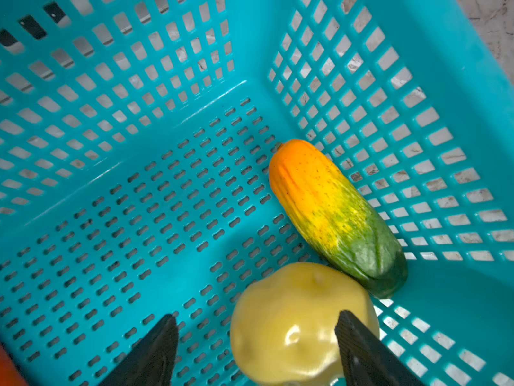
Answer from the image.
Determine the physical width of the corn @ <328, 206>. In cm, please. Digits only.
4.5
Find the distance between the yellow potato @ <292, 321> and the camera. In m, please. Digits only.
0.120
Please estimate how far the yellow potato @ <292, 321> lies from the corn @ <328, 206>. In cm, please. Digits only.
6.5
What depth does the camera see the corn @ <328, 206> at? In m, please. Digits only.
0.135
